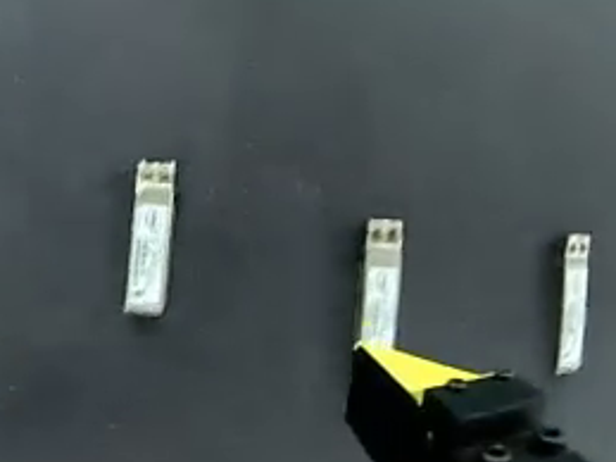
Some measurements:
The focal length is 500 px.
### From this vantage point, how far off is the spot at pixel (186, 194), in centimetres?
19.0cm

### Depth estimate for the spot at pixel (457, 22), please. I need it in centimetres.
22.3cm

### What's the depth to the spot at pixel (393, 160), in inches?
8.1in

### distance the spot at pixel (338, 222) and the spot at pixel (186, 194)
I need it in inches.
2.4in

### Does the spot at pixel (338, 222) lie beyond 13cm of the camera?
Yes

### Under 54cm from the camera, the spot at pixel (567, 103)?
Yes

